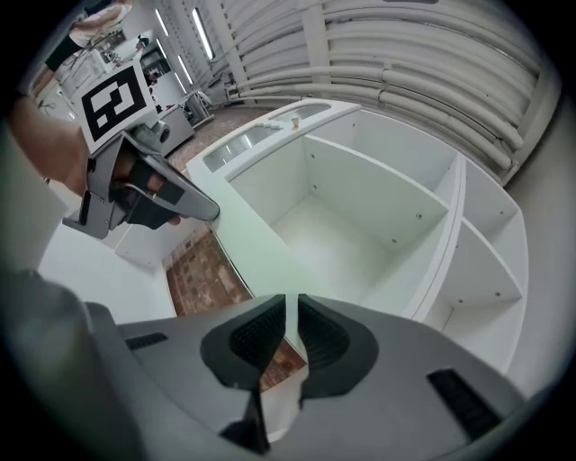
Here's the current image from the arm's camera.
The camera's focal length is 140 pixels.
- Work out how far the surface at (225, 131) is from the camera's viewpoint. Use millimeters.
= 1409
- I'd like to know the distance between the surface at (404, 181) and the surface at (413, 256). Use millimeters.
= 148
- Checking: how far is the surface at (413, 256) from my camera right now? Use millimeters.
= 216
- distance camera the surface at (379, 230)
Use millimeters.
= 357
- Depth comparison between the surface at (360, 300) and the surface at (292, 221): which is farther?
= surface at (292, 221)
- Give the 3D distance separating the surface at (225, 131) and the surface at (341, 160). Use millimeters.
= 1812
- Does the surface at (341, 160) lie beyond 600 mm of the camera? True or false?
= false
- For this image, determine the depth of the surface at (404, 181). Use millimeters.
= 208
